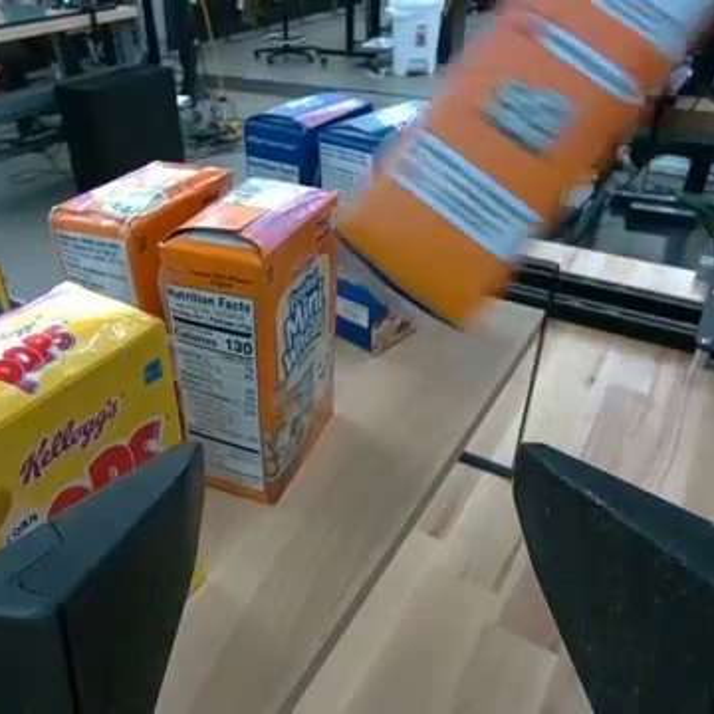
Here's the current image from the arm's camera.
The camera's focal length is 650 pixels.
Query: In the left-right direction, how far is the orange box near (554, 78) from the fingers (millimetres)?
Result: Something like 48 millimetres right.
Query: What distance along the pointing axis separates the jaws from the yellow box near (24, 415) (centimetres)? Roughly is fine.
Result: About 4 centimetres along the axis.
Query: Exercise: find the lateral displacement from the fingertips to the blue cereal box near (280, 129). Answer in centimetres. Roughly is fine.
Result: Around 3 centimetres left.
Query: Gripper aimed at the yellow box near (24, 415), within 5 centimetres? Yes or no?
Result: no
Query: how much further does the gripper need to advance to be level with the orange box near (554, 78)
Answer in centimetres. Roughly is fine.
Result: 7 centimetres more.
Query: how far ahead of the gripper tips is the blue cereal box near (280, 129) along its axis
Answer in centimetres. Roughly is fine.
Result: About 27 centimetres, forward only.
